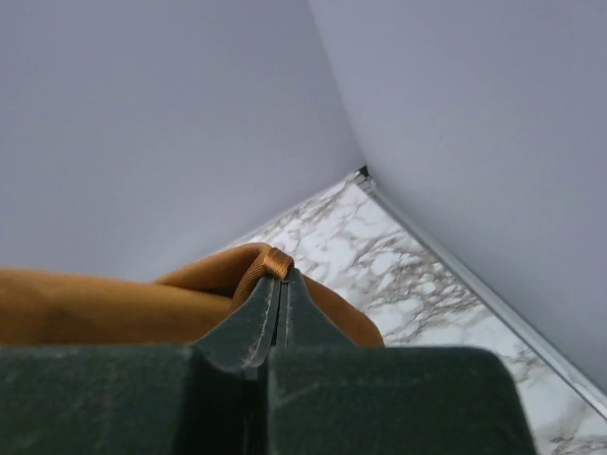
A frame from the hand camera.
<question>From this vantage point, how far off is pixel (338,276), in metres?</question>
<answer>0.729</answer>
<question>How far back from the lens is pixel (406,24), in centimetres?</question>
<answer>47.3</answer>
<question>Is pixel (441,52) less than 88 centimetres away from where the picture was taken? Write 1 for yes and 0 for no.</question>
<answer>1</answer>
